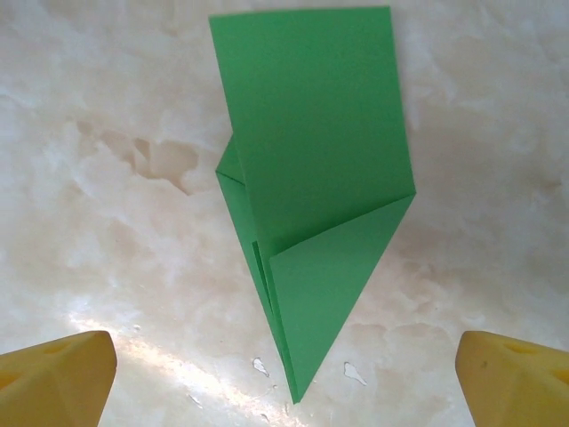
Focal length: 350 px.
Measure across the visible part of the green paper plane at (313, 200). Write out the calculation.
Physical span: about 10.5 cm
Opposite edges: (229, 212), (413, 186)
Span in the image = sqrt((413 - 229)^2 + (212 - 186)^2) = 186 px
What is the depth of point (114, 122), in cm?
20.5
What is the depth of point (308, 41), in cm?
15.9
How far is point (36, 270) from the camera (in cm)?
20.3
